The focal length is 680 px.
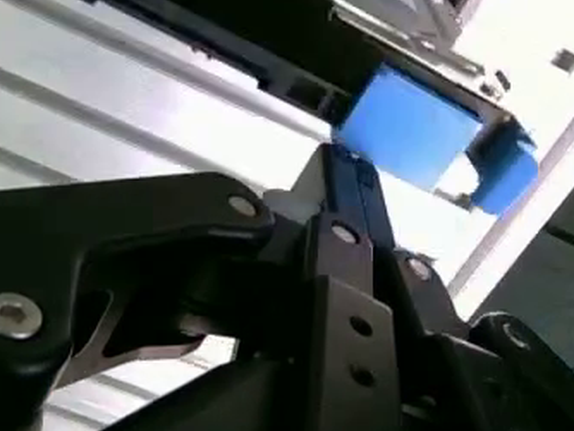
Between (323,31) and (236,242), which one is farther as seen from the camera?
(323,31)

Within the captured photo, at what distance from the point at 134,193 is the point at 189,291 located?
1.8cm

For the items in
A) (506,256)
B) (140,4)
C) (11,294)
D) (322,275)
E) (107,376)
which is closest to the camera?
(11,294)

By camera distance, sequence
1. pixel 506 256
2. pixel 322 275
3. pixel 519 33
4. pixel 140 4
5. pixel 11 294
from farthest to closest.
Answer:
pixel 506 256 > pixel 519 33 > pixel 140 4 > pixel 322 275 > pixel 11 294

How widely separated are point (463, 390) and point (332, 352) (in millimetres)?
20

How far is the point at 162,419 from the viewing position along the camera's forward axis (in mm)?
73

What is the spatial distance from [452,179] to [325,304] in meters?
0.257

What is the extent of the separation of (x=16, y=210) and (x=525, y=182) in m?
0.120

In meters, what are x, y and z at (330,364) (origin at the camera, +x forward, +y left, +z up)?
(0.083, -0.005, -0.018)

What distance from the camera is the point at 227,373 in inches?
3.34

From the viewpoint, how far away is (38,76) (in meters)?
0.316

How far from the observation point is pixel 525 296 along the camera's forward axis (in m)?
1.383

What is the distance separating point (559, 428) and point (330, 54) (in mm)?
93

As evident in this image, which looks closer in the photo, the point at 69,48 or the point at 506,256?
the point at 69,48

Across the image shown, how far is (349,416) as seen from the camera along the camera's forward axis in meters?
0.076

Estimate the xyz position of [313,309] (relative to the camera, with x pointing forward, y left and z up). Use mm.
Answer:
(93, -4, -13)

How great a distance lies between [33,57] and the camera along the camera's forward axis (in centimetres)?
31.2

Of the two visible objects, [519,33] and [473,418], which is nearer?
[473,418]

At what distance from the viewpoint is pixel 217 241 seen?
105mm

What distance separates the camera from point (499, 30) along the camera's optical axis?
0.297 m

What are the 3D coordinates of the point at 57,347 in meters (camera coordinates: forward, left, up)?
(0.073, 0.025, -0.014)

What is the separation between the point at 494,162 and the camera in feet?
0.542

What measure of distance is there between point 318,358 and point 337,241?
0.037 meters
